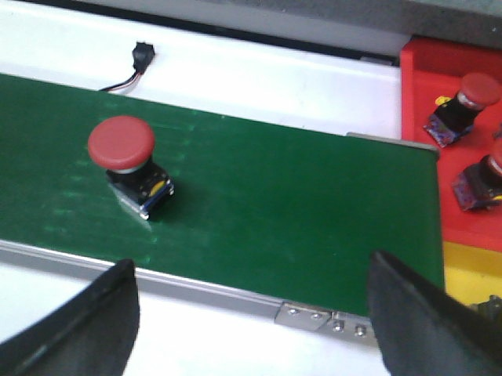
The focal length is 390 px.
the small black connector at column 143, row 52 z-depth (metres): 0.446
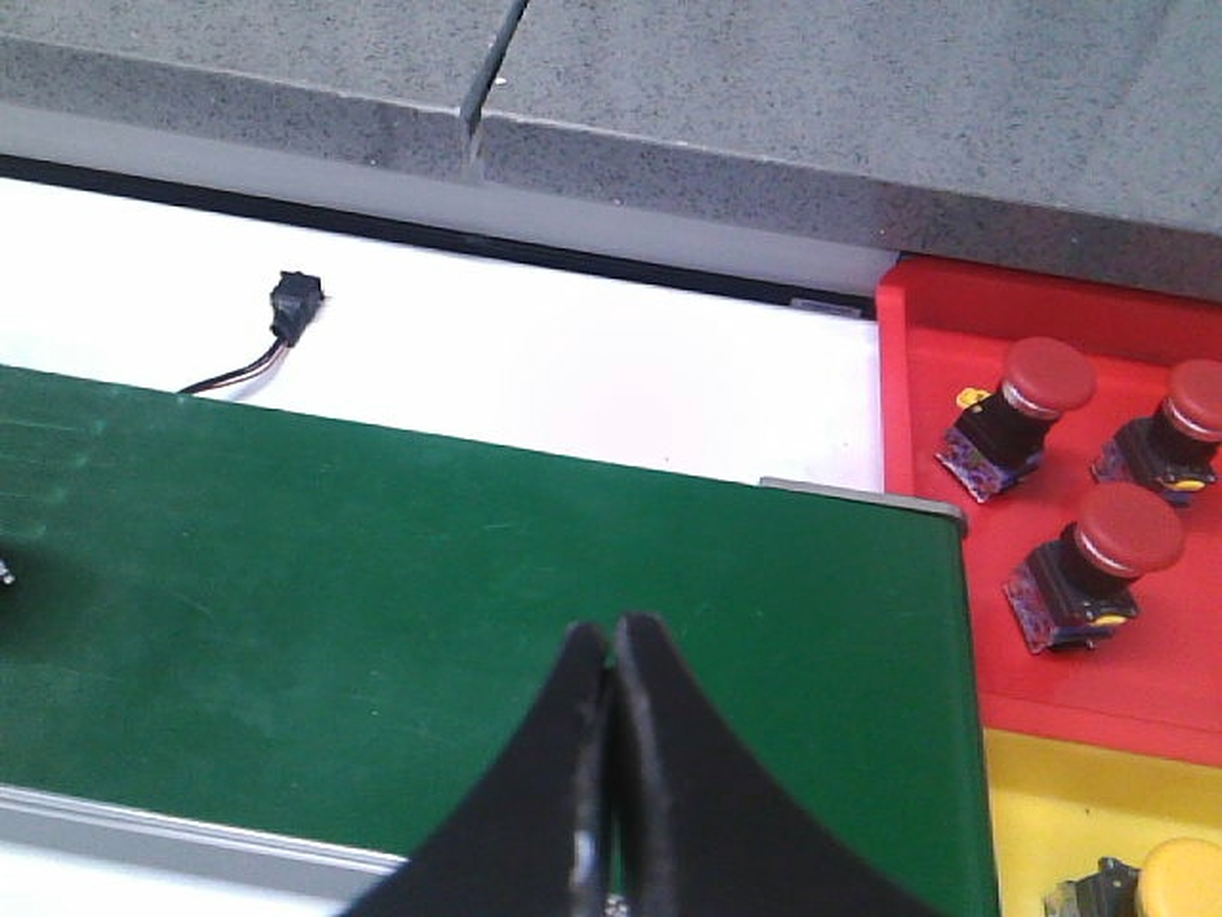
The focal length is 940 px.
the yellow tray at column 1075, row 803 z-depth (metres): 0.356
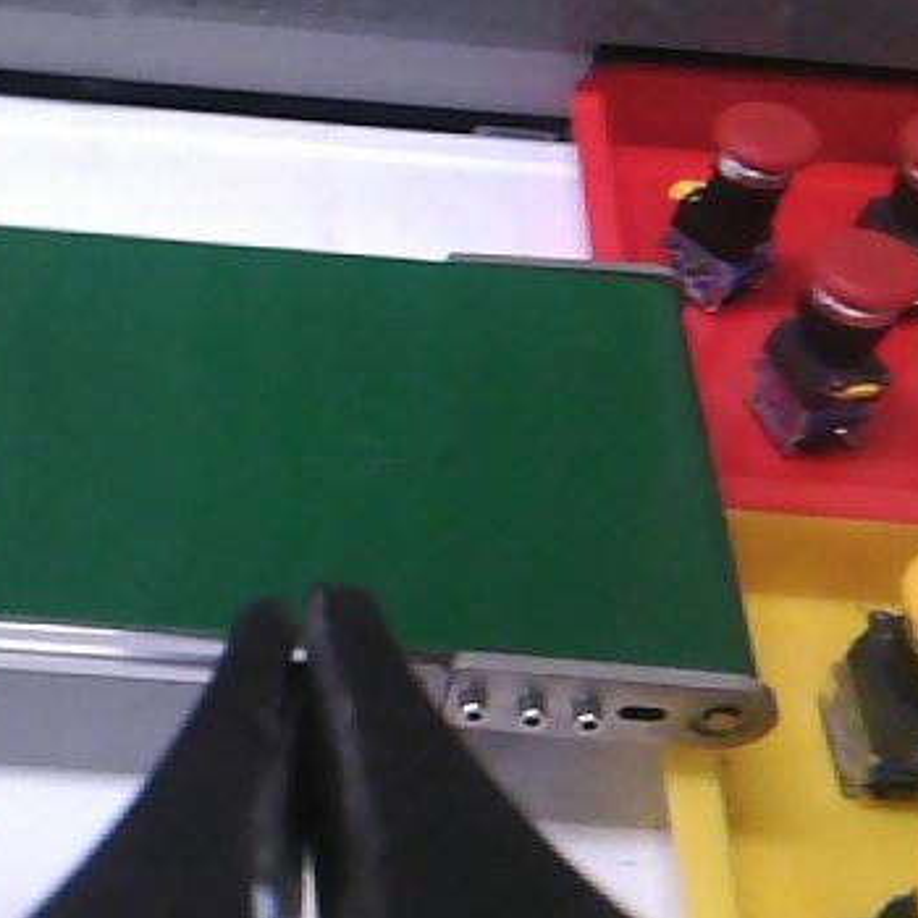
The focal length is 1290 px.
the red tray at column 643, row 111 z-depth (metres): 0.579
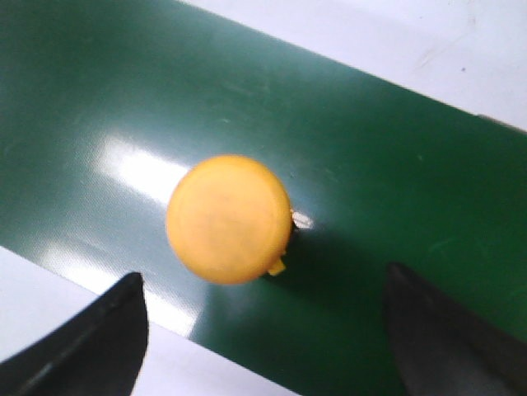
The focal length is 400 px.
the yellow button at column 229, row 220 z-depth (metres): 0.101
